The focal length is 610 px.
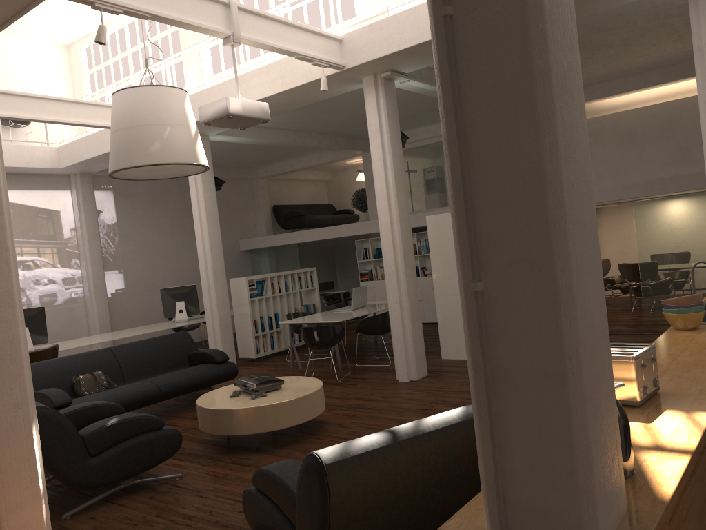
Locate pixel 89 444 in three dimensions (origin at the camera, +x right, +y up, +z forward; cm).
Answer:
(-256, -174, 594)

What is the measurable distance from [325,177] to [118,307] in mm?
9723

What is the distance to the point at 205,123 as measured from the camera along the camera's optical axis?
754 centimetres

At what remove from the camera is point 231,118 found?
738cm

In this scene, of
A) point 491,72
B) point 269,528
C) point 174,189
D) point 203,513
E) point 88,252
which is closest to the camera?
point 491,72

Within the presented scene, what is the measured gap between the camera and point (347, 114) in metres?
14.1

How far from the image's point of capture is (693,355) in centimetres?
455

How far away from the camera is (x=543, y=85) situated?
1.95 metres

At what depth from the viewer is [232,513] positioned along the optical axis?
5529 millimetres

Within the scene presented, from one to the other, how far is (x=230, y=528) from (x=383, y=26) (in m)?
6.91

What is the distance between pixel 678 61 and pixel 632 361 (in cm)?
1162

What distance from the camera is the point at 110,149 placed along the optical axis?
27.4 ft

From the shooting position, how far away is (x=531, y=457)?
6.80ft

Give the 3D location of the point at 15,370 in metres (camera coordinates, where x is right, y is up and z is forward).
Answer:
(-2.82, -0.88, 5.11)

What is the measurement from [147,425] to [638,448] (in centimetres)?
496

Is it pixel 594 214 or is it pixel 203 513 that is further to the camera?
pixel 203 513

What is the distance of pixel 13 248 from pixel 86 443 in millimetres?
2006

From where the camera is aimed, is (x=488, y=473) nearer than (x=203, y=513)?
Yes

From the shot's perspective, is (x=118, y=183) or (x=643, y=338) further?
(x=118, y=183)

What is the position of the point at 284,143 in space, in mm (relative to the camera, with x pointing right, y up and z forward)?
(-1678, 2959, 14954)

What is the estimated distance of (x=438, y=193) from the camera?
1675 centimetres

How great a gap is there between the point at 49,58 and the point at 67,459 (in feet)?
43.2

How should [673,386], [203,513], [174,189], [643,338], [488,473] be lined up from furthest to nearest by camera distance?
[174,189]
[643,338]
[203,513]
[673,386]
[488,473]
